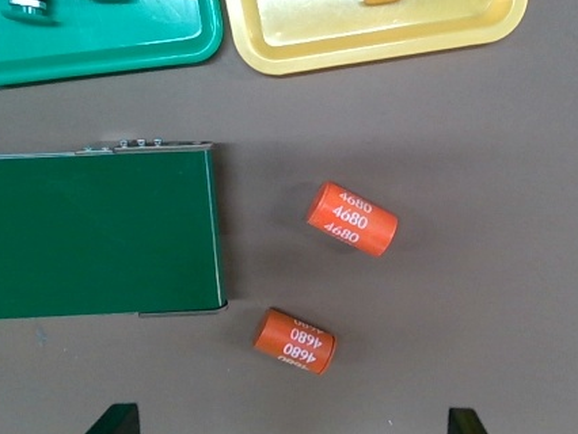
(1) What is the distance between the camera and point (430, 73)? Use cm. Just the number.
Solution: 50.2
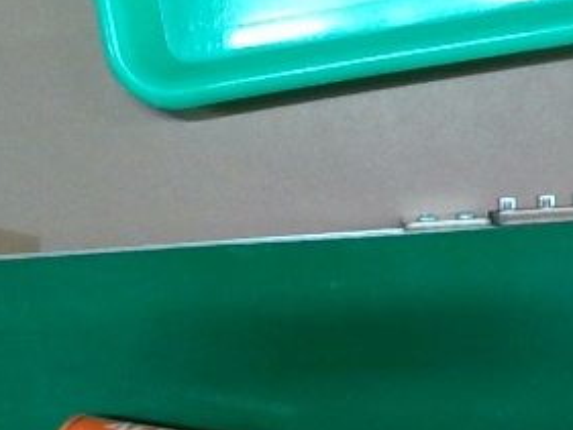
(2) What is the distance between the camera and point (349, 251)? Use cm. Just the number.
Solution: 29.8
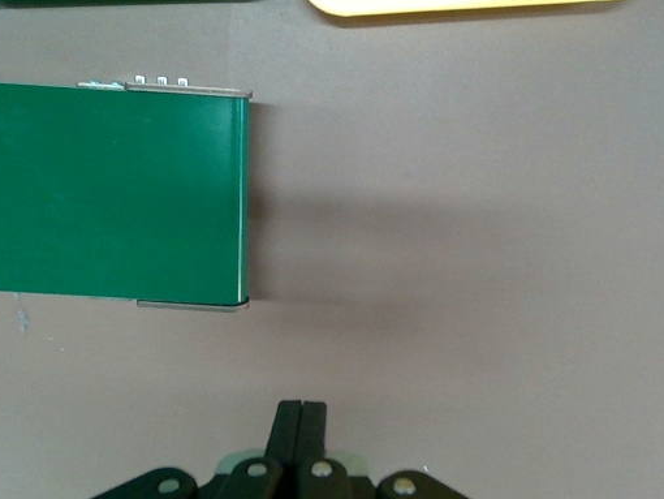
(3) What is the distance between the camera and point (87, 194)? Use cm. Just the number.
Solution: 35.5
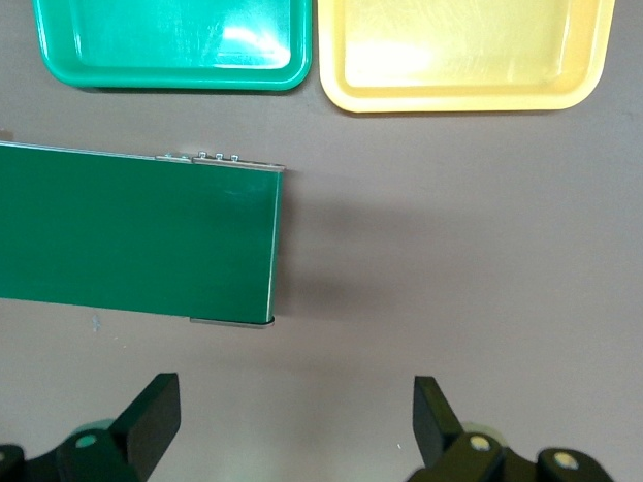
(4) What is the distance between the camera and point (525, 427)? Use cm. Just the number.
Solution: 50.7
